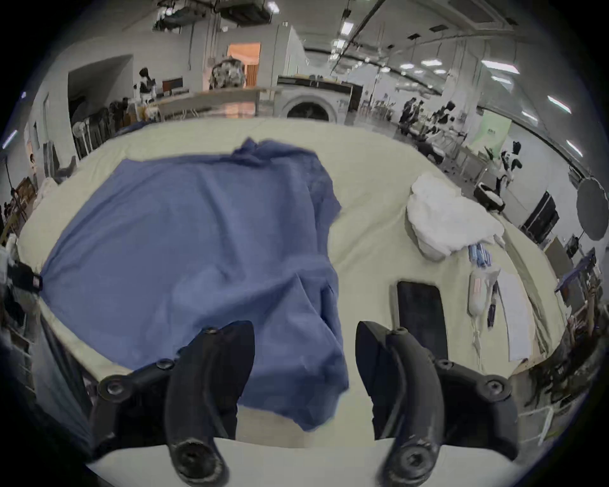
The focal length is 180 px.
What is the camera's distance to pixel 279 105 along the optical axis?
1.150 metres

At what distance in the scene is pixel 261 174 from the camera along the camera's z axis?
13.30 inches

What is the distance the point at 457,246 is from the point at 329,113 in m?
1.406

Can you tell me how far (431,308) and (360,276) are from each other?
0.106m

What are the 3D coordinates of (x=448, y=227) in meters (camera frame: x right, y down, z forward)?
(0.286, -0.032, 0.282)

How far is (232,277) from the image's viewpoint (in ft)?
0.616

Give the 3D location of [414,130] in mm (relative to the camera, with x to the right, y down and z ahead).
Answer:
(3757, -3846, 4603)

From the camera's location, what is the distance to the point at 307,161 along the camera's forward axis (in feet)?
1.251

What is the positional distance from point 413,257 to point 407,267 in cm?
2.6

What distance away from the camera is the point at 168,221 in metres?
0.234

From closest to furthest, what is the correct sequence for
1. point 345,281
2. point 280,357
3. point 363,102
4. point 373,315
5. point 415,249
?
point 280,357 → point 373,315 → point 345,281 → point 415,249 → point 363,102

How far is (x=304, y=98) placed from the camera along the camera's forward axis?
1096mm

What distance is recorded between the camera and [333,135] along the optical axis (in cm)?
62.6

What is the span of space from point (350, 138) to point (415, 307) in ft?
2.250

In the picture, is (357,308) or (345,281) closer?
(357,308)

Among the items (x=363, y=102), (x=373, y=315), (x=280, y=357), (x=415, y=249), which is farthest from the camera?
(x=363, y=102)

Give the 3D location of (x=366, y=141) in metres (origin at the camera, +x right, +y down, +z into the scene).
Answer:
(0.262, -0.432, 0.654)

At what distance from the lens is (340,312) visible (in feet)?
0.613

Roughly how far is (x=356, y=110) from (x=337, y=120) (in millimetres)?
6709

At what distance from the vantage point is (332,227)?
0.270 m

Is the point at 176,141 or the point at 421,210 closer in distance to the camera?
the point at 421,210

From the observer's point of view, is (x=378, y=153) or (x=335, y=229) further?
(x=378, y=153)

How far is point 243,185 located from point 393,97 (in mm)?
8009
